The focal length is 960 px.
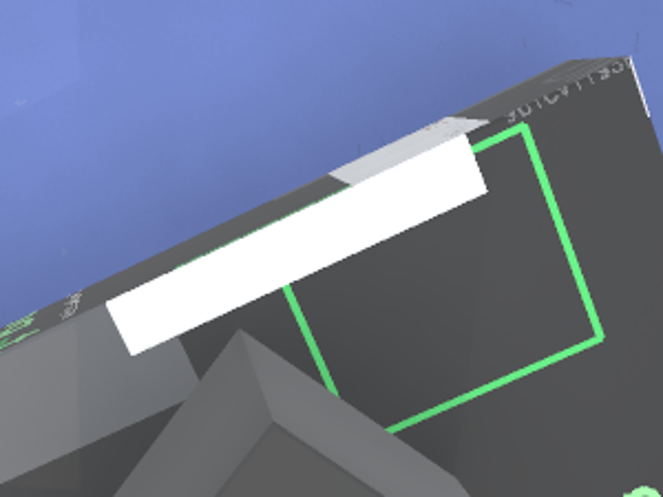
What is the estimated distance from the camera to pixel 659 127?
23.8 cm

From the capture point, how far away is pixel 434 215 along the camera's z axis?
0.200m

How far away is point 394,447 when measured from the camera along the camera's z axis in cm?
19.2

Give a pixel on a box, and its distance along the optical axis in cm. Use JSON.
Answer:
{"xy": [383, 292], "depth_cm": 20.1}

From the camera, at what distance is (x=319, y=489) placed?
143mm

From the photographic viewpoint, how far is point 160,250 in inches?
8.72

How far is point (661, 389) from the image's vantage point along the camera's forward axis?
0.706 ft

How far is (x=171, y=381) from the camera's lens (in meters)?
0.196

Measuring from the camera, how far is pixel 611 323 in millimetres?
211
